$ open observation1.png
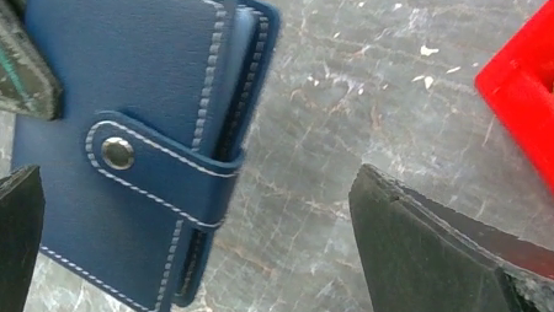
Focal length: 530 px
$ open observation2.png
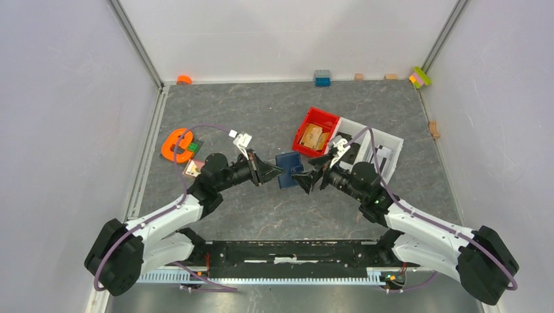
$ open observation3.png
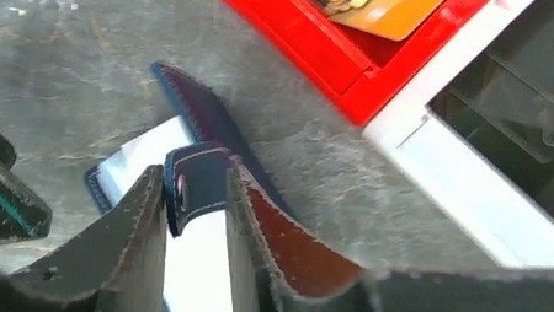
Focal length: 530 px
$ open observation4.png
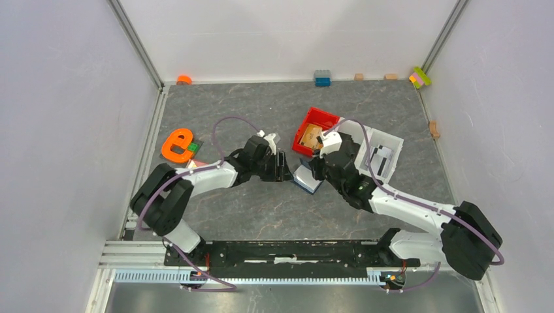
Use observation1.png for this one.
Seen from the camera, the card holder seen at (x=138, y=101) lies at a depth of 14.7 cm.
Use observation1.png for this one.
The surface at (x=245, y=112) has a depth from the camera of 14.6 cm.
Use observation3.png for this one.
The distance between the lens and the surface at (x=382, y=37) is 25.1 cm.
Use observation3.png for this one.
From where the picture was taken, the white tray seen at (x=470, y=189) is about 22.6 cm away.
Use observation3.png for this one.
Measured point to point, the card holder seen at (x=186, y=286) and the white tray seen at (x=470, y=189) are 13.2 cm apart.
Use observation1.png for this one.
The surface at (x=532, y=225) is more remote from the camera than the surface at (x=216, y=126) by 16.1 cm.
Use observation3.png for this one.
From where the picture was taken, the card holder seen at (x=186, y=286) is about 25.3 cm away.
